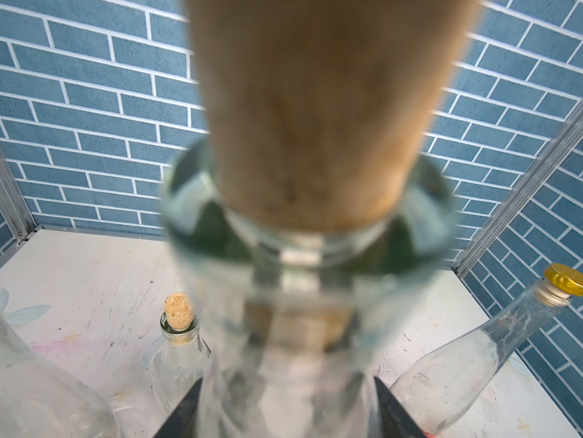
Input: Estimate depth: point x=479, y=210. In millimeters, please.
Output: 702 mm
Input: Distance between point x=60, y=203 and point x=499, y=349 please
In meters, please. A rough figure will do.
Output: 0.84 m
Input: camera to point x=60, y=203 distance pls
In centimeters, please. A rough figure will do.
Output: 59 cm
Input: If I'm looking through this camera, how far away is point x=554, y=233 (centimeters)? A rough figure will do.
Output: 59 cm
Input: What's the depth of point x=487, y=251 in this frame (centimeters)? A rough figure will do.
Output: 73 cm
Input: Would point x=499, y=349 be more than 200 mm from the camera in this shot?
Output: yes
